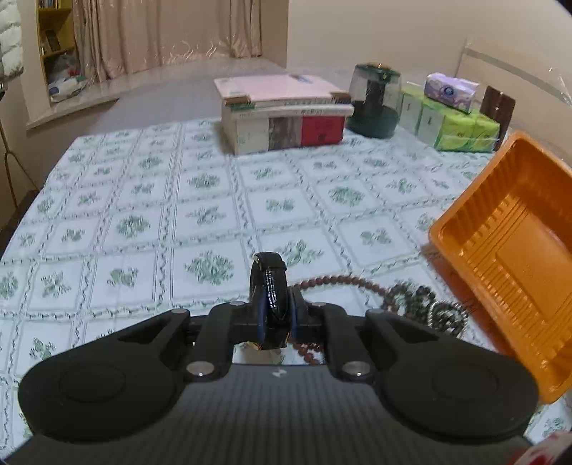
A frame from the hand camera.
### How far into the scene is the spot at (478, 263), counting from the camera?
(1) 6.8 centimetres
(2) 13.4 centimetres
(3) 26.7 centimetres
3

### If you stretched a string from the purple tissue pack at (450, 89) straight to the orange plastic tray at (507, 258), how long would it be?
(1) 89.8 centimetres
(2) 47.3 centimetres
2

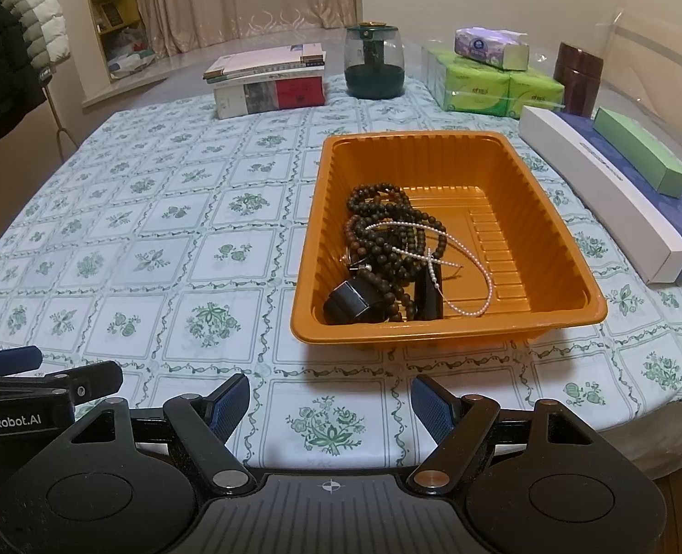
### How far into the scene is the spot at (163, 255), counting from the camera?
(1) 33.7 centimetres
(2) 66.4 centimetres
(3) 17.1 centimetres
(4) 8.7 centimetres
1

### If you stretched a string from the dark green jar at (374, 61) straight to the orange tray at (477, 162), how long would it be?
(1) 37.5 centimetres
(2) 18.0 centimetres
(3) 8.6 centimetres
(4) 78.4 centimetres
1

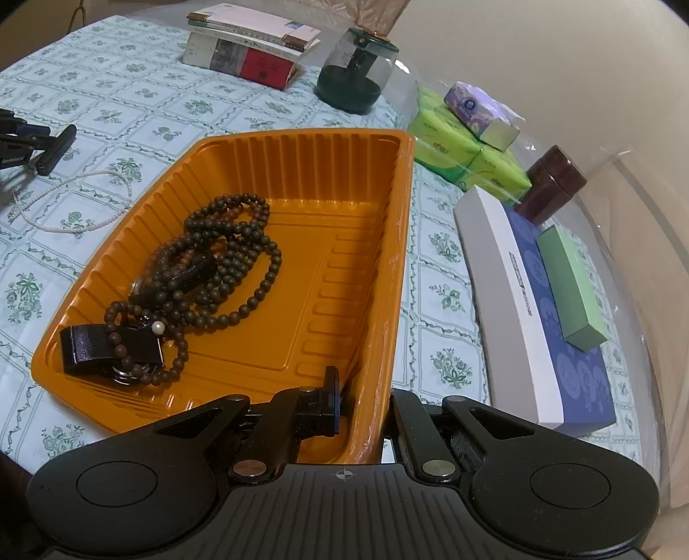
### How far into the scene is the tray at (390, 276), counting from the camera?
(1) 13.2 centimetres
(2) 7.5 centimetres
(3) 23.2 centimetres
1

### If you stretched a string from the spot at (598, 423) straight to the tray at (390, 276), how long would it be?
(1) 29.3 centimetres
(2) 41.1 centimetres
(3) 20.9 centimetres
2

